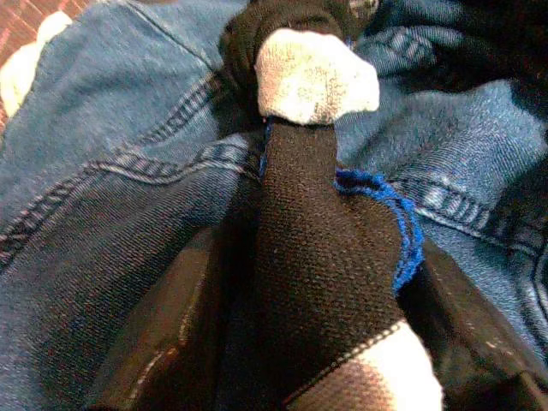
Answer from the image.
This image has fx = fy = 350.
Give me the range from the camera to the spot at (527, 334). 8.9 cm
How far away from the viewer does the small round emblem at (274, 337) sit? Not in view
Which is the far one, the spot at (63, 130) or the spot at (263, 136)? The spot at (63, 130)
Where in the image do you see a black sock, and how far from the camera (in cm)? (320, 258), 6.2 cm
